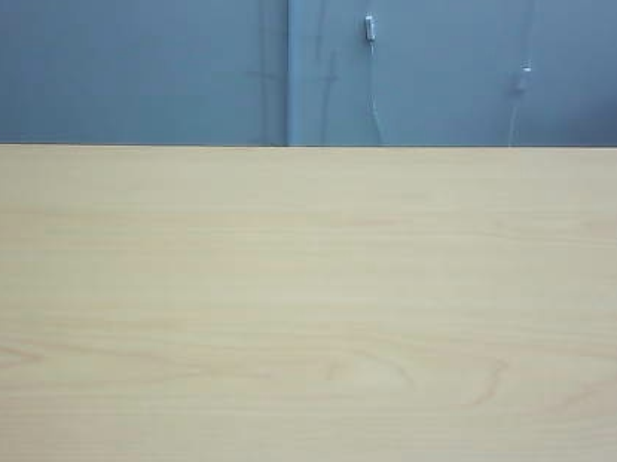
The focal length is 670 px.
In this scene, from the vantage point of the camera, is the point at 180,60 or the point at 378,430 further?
the point at 180,60

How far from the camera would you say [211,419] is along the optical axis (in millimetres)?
337

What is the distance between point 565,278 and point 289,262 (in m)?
0.19

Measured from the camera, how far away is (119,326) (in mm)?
410

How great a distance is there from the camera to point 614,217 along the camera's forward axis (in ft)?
1.85

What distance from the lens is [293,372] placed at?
0.37 meters

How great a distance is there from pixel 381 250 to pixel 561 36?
4.857ft

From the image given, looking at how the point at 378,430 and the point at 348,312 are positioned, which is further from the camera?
the point at 348,312

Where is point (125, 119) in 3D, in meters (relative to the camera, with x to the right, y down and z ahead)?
(-0.507, -0.309, 1.855)

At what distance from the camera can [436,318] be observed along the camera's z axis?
426 mm

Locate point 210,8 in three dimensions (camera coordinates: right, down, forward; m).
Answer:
(-0.252, -0.572, 1.742)

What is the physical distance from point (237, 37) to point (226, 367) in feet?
4.99

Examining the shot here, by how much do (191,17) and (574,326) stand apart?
5.031 ft

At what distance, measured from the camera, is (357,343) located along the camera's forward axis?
15.72 inches

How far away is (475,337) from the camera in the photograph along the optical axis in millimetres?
408

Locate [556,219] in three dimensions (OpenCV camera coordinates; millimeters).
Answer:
(200, -9, 560)

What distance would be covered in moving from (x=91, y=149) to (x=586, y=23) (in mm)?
1466

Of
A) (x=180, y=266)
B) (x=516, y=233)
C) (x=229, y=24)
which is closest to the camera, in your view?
(x=180, y=266)

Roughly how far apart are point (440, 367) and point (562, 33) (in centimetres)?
160.4

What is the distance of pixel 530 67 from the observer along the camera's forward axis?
5.915ft

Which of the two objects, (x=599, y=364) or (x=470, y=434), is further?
(x=599, y=364)

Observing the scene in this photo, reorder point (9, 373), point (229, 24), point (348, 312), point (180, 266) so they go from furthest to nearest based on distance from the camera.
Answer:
point (229, 24)
point (180, 266)
point (348, 312)
point (9, 373)

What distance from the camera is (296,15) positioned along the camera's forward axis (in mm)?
1755
